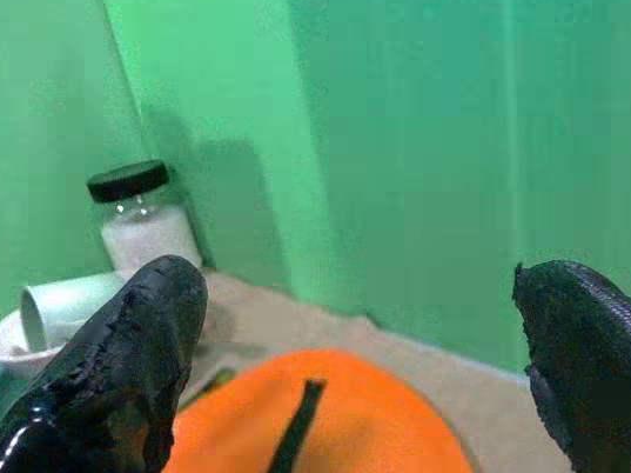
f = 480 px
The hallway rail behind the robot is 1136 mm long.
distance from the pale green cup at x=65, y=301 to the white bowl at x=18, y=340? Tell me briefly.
Just about 8.7 cm.
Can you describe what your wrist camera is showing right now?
I see a beige surface in front of green walls, with a rounded orange object that has a dark strip across it. To the left are a clear jar with a black lid and a pale cup lying on its side by a white dish. My two dark gripper fingers are at the left and right edges of the view.
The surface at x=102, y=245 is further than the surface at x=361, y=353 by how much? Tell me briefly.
25.8 cm farther.
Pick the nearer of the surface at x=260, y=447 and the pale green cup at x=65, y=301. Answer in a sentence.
It's the surface at x=260, y=447.
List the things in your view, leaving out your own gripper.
Lidded jar, pale cup, white dish, rounded orange object, dark strip, green walls
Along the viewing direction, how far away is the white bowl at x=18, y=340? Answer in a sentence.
It's roughly 45.7 cm from the lens.
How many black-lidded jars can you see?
I can see one jar with a black lid.
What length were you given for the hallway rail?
The hallway rail is 1136 mm long.
